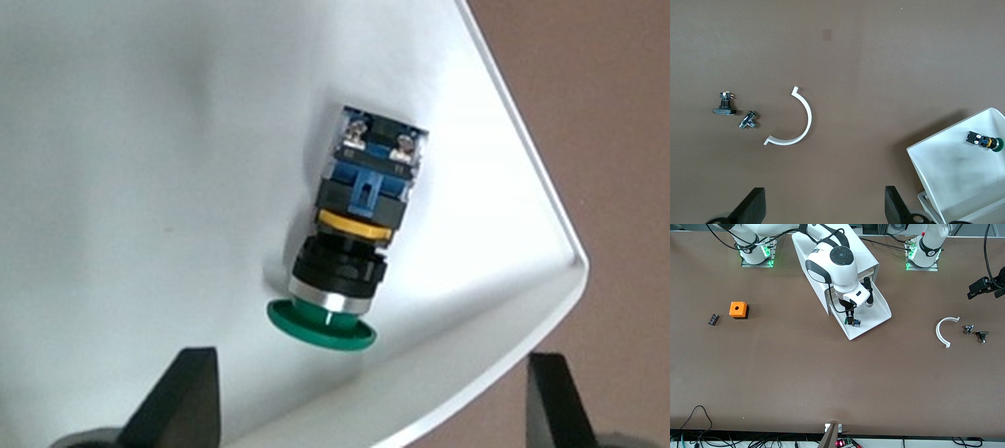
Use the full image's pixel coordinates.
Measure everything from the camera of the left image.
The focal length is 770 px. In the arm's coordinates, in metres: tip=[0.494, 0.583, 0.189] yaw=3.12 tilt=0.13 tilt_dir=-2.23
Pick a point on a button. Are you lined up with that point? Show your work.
Button: at (354, 226)
Spot straight below the gripper: (370, 277)
Error right in the image: about -0.005 m
Error up in the image: about 0.018 m
Image right, in the arm's axes = (cos(yaw), sin(yaw)) = (cos(3.12), sin(3.12)) = (-1.000, 0.022)
Image up, in the arm's axes = (-sin(yaw), cos(yaw)) = (-0.022, -1.000)
Move = error right * image right + error up * image up = -0.005 * (-1.000, 0.022) + 0.018 * (-0.022, -1.000) = (0.005, -0.018) m
Goal = tip + move = (0.494, 0.583) + (0.005, -0.018) = (0.499, 0.565) m
Length of the move = sqrt(0.005^2 + (-0.018)^2) = 0.019 m
Lined up (within 0.02 m)? 0.019 < 0.02, so yes
